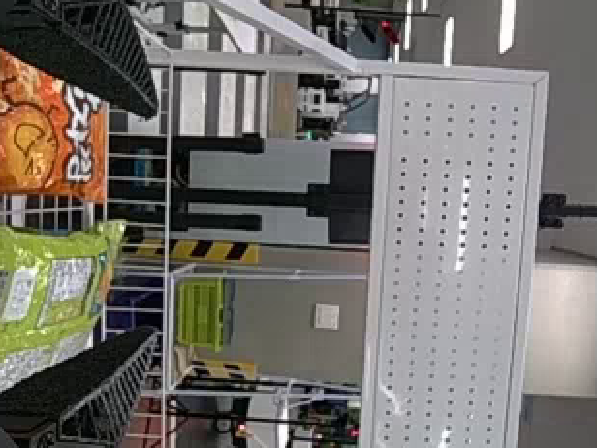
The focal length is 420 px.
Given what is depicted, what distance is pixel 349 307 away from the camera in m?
2.207

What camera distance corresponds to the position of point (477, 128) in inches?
18.09

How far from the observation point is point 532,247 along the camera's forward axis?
470 millimetres

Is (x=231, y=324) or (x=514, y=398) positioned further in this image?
(x=231, y=324)

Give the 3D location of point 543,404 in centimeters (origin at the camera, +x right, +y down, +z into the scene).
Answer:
(172.7, 127.1, 283.7)

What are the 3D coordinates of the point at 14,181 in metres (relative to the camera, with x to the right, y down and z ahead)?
(-0.212, -0.032, 0.325)

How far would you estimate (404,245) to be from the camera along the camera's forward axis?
0.483 meters

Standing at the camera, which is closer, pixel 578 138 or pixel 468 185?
pixel 468 185

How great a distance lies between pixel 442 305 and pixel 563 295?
2.003 m

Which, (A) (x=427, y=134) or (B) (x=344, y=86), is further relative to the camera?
(B) (x=344, y=86)

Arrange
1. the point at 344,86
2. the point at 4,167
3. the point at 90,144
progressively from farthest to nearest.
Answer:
the point at 344,86
the point at 90,144
the point at 4,167

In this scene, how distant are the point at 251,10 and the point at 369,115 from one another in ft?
31.270

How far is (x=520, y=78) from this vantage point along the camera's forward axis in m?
0.450

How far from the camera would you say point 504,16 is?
369.6 centimetres

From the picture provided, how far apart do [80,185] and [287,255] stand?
1.828m

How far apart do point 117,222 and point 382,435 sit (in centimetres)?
40.6

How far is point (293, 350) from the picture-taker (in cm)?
223.5

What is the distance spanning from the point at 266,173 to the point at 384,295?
1811 mm

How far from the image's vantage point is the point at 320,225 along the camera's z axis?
2247mm

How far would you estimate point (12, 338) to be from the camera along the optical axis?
0.327m

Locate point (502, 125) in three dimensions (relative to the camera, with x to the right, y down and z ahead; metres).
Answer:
(0.231, -0.112, 0.457)

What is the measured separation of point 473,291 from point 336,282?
174.4 centimetres

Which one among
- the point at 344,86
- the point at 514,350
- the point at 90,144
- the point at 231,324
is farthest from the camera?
the point at 344,86
